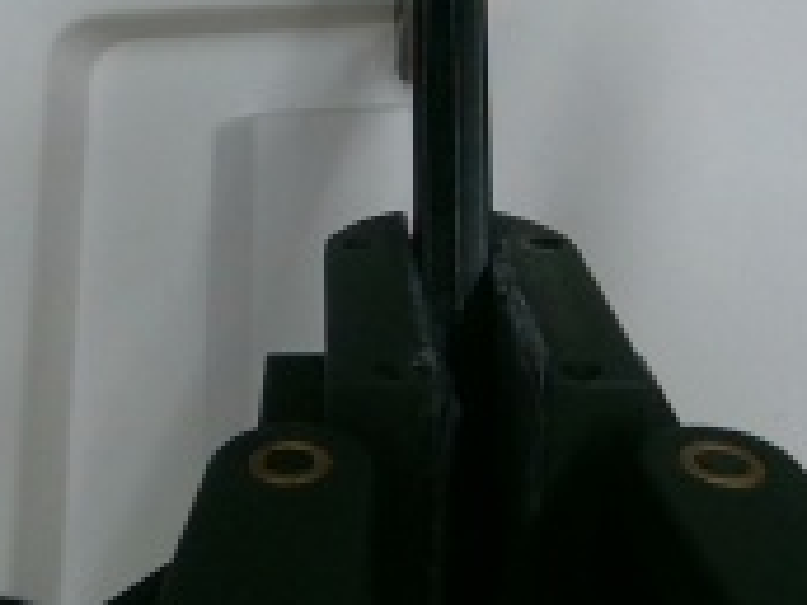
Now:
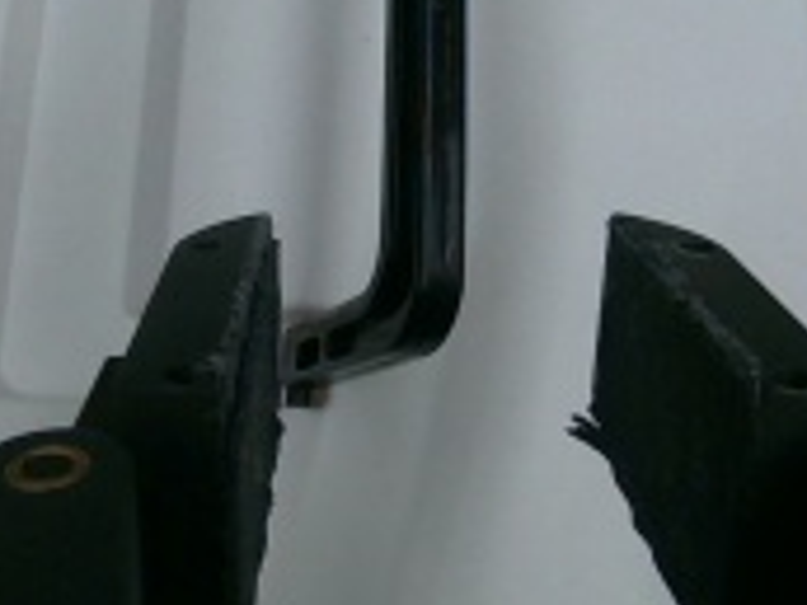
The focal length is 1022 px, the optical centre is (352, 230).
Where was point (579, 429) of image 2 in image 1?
out of view
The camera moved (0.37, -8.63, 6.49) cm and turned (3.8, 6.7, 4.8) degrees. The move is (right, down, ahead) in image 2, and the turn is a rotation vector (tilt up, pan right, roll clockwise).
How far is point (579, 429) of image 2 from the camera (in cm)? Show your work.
In image 1: out of view, so can't triangulate
Depth ≈ 15.2 cm
